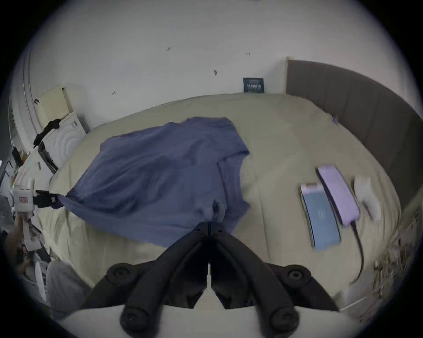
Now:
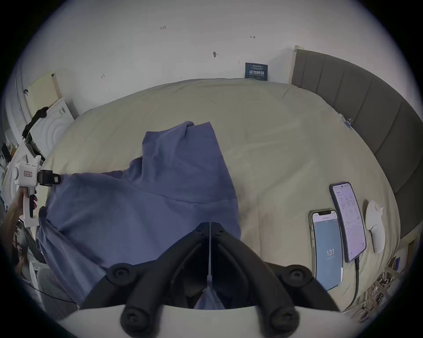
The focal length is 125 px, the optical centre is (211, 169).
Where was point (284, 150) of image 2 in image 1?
[276, 145]
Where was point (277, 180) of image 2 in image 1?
[271, 165]
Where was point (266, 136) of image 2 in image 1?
[262, 136]
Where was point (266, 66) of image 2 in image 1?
[261, 79]
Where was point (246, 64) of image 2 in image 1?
[244, 79]
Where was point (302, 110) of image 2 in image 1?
[292, 114]
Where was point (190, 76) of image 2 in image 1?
[195, 93]
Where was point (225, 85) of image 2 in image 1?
[227, 100]
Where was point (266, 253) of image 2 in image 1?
[268, 213]
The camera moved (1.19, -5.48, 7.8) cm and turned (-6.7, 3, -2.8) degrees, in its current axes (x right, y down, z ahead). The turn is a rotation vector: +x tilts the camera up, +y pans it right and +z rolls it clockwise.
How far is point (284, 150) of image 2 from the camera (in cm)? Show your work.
Same point in image 1: (276, 145)
Lens distortion: too large to triangulate
Estimated depth ≈ 23.8 cm
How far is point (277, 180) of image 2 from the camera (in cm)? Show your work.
Same point in image 1: (271, 165)
Lens distortion: too large to triangulate
Estimated depth ≈ 19.9 cm
